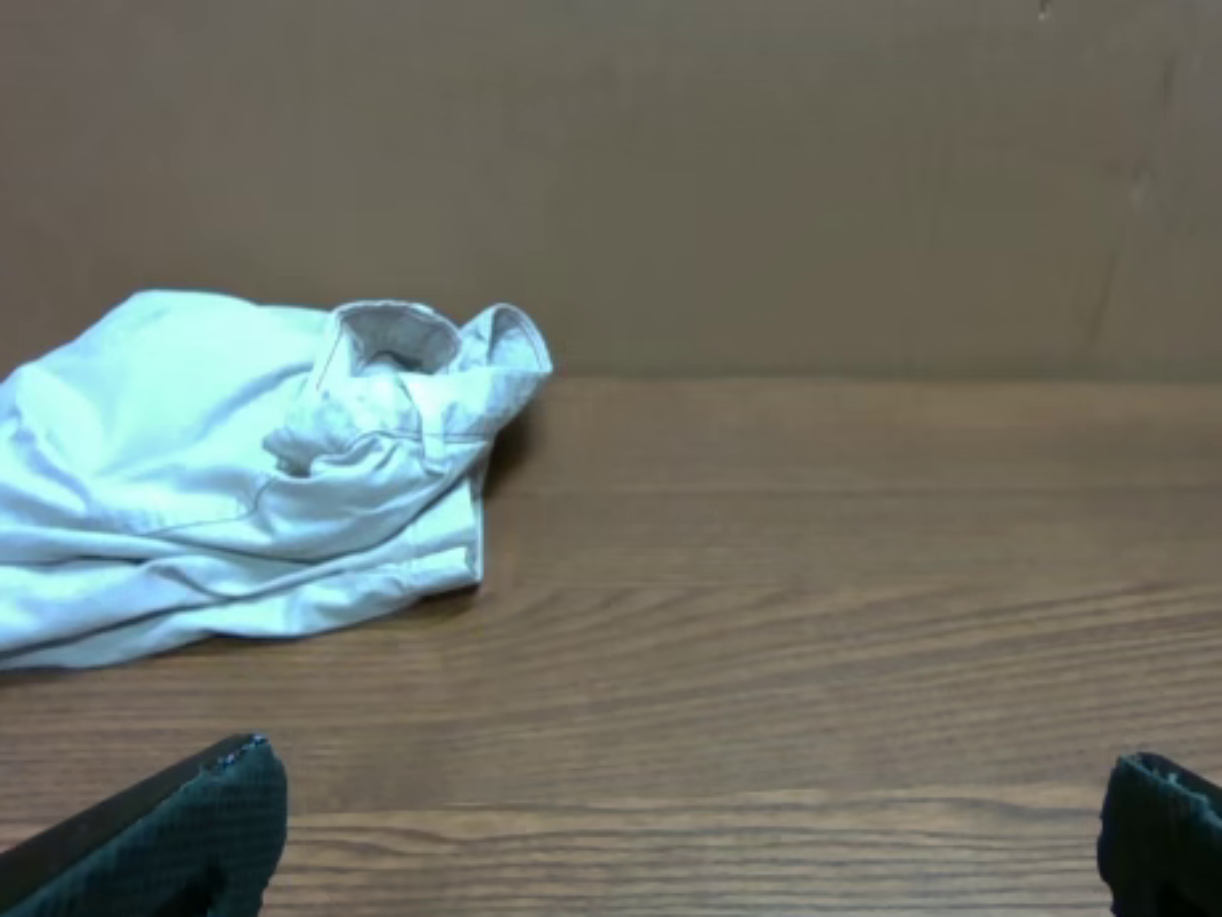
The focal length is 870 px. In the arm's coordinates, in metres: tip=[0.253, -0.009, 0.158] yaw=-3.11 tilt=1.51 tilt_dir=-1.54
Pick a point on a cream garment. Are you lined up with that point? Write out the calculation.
Cream garment: pixel (208, 477)
Where the gripper would land if lowered vertically: below the image
Error right in the image ≈ -0.210 m
Error up in the image ≈ 0.263 m
Image right, in the arm's axes = (cos(yaw), sin(yaw)) = (cos(-3.11), sin(-3.11)) = (-1.000, -0.032)
Image up, in the arm's axes = (-sin(yaw), cos(yaw)) = (0.032, -1.000)
Move = error right × image right + error up × image up = -0.210 × (-1.000, -0.032) + 0.263 × (0.032, -1.000) = (0.218, -0.256) m
New position = tip + move = (0.253, -0.009) + (0.218, -0.256) = (0.471, -0.265) m
Distance to move = √(0.218² + (-0.256)²) = 0.336 m
Lined up (within 0.02 m)? 0.336 ≥ 0.02, so no
